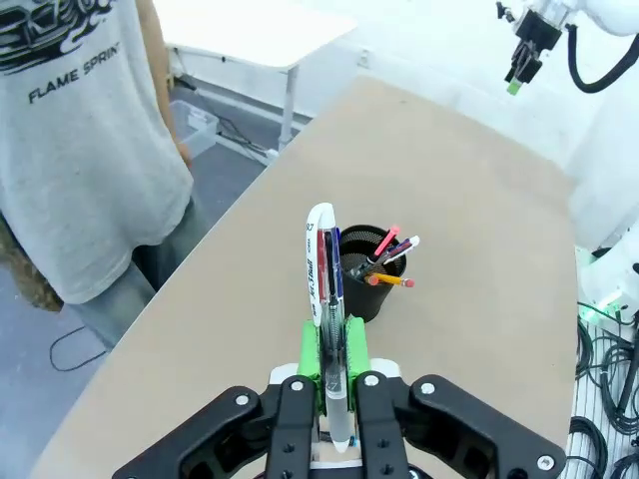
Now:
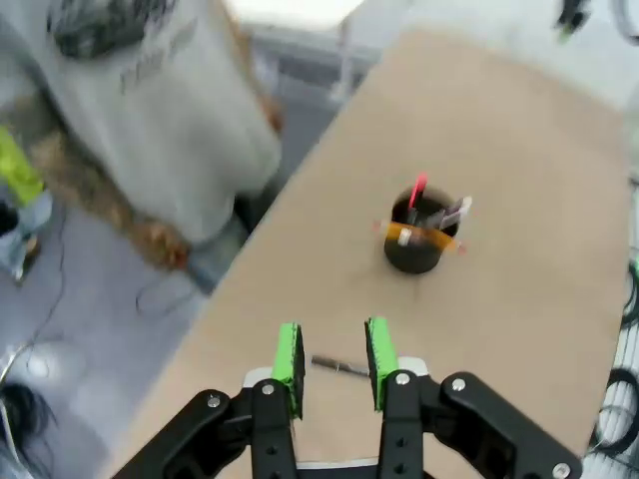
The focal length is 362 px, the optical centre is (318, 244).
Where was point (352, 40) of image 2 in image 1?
[294, 107]
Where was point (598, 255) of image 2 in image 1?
[551, 298]
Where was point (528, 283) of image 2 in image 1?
[482, 327]
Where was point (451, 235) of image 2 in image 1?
[401, 271]
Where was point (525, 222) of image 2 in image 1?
[474, 265]
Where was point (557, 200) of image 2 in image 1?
[505, 245]
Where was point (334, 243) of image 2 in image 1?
[269, 280]
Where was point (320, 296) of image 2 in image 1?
[252, 337]
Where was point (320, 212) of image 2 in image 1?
[255, 246]
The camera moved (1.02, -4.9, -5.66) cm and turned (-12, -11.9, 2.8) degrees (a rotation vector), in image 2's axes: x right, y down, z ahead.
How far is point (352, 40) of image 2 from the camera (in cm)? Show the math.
In image 1: (294, 107)
Lens distortion: too large to triangulate
Depth ≈ 197.4 cm
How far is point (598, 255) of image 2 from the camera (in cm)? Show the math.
In image 1: (551, 298)
Lens distortion: too large to triangulate
Depth ≈ 47.4 cm
